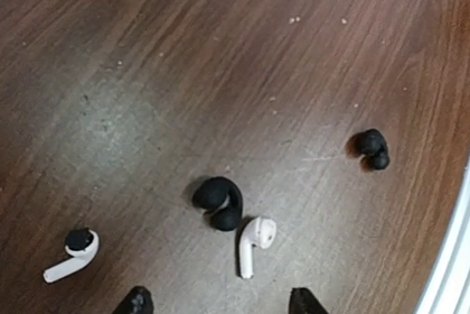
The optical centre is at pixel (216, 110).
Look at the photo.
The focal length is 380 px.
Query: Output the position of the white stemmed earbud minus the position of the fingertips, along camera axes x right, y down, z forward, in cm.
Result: (1.8, 1.3, 8.7)
